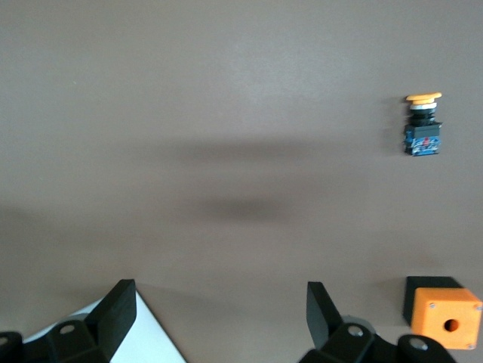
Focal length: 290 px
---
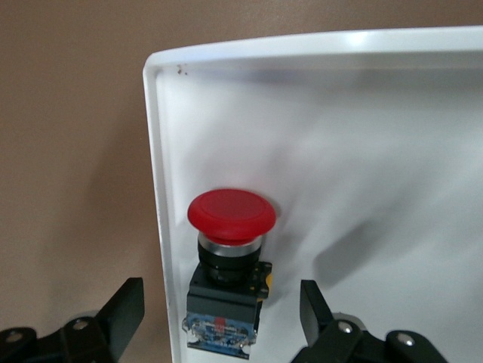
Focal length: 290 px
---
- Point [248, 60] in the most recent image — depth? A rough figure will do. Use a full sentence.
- Looking through the camera, point [248, 60] in the most recent image is about 17cm away.
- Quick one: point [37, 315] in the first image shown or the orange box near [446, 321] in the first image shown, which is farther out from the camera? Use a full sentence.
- Given the orange box near [446, 321] in the first image shown and point [37, 315] in the first image shown, the farther one from the lens is point [37, 315] in the first image shown.
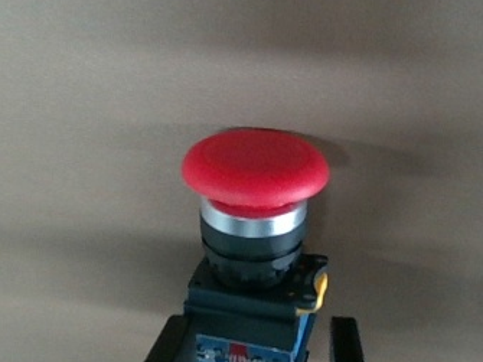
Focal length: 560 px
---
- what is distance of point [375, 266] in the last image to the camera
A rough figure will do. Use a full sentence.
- The estimated depth of point [375, 266] in the last image from the camera is 18cm.
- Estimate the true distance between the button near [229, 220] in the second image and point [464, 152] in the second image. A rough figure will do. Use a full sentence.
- From the button near [229, 220] in the second image to point [464, 152] in the second image it is 14cm.
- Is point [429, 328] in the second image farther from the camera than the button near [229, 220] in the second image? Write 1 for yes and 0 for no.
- 1
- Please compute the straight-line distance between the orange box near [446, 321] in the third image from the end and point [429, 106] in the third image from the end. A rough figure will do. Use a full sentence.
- The vector from the orange box near [446, 321] in the third image from the end to point [429, 106] in the third image from the end has a length of 31cm.
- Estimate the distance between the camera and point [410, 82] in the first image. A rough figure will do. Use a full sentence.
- Point [410, 82] in the first image appears at a camera distance of 39cm.
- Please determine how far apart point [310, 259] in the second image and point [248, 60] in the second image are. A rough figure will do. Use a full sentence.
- The real-world distance between point [310, 259] in the second image and point [248, 60] in the second image is approximately 14cm.
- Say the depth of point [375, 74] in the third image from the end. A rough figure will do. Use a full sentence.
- The distance from the camera to point [375, 74] in the third image from the end comes out to 39cm.
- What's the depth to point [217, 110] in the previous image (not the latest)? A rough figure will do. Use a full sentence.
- The distance from the camera to point [217, 110] in the previous image (not the latest) comes out to 19cm.
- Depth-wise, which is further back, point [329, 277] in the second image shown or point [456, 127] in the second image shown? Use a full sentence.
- As for point [329, 277] in the second image shown and point [456, 127] in the second image shown, the farther away is point [329, 277] in the second image shown.
